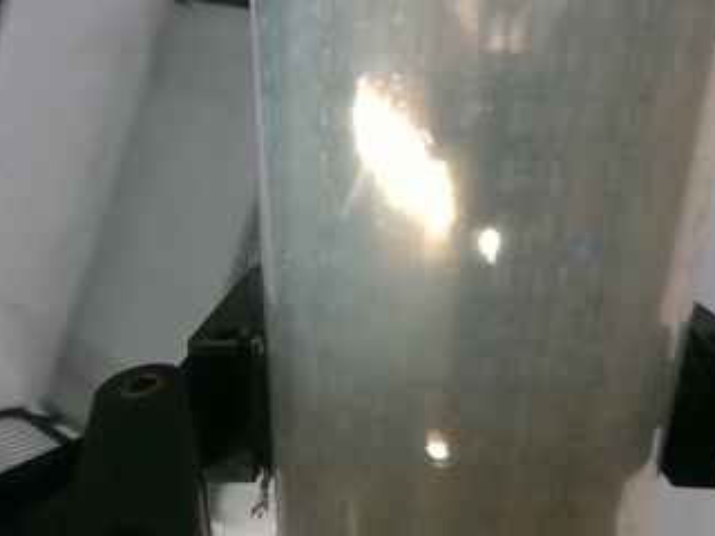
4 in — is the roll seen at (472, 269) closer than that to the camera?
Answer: yes
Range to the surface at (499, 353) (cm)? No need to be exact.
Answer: 6 cm
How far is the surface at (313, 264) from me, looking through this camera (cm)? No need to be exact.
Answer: 6 cm
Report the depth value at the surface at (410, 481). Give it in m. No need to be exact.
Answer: 0.06 m
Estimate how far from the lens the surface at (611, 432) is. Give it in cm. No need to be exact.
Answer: 6 cm
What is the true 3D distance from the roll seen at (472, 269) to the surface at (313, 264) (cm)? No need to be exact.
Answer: 2 cm
